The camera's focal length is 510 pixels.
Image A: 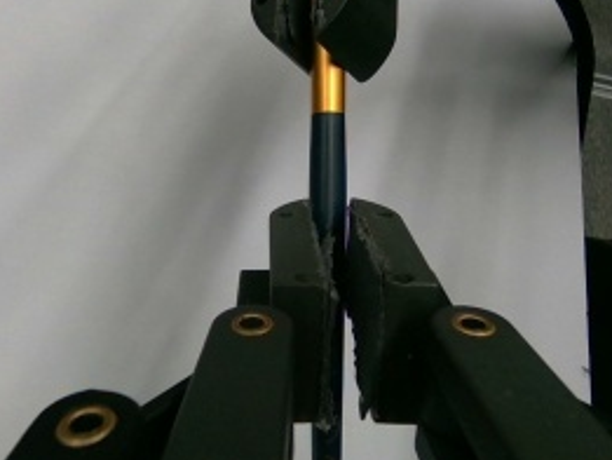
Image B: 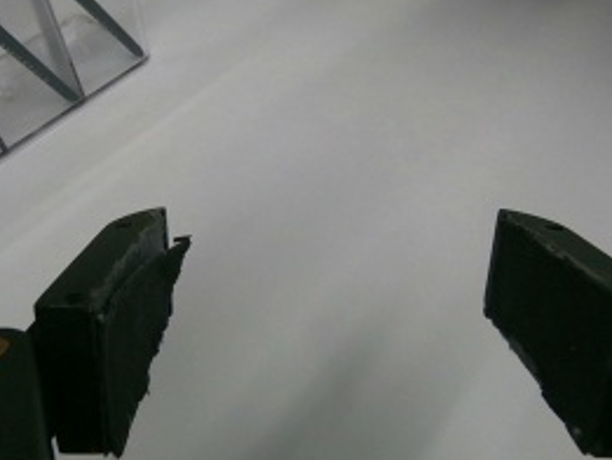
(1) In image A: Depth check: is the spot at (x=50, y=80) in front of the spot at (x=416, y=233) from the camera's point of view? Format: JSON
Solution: {"answer": false}
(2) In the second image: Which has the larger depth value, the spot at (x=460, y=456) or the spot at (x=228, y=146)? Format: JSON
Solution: {"answer": "spot at (x=228, y=146)"}
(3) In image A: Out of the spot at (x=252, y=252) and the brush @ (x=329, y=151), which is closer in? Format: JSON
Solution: {"answer": "brush @ (x=329, y=151)"}
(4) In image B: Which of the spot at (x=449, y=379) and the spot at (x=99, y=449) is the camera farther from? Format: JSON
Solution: {"answer": "spot at (x=449, y=379)"}
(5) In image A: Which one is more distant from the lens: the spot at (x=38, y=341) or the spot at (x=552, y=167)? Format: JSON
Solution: {"answer": "spot at (x=552, y=167)"}
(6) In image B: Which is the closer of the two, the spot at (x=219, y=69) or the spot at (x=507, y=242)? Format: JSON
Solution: {"answer": "spot at (x=507, y=242)"}
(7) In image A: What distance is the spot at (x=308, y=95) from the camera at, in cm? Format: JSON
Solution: {"answer_cm": 28.7}
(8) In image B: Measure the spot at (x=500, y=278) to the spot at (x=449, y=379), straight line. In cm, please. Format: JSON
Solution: {"answer_cm": 8.3}
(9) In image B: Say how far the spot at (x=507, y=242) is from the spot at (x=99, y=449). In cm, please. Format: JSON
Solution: {"answer_cm": 7.7}
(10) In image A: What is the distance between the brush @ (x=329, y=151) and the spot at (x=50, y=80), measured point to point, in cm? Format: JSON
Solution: {"answer_cm": 25.1}
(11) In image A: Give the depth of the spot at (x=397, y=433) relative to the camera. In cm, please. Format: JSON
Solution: {"answer_cm": 19.1}
